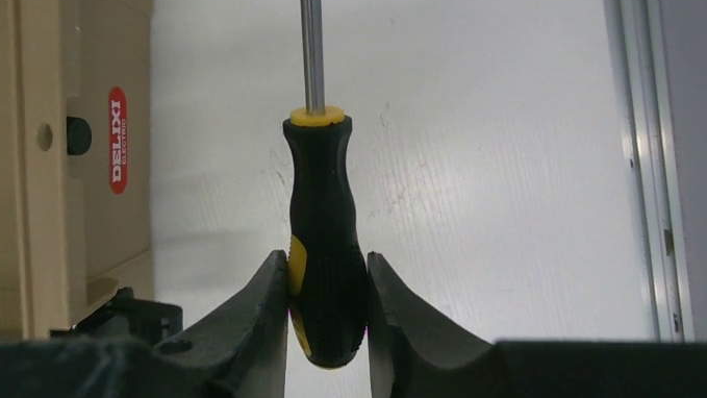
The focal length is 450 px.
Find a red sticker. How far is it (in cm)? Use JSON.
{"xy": [117, 96], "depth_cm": 32.3}
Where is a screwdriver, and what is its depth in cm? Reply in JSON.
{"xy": [325, 260], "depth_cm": 12.9}
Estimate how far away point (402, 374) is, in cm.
6.2
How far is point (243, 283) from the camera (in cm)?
41.2
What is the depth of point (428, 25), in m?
0.37
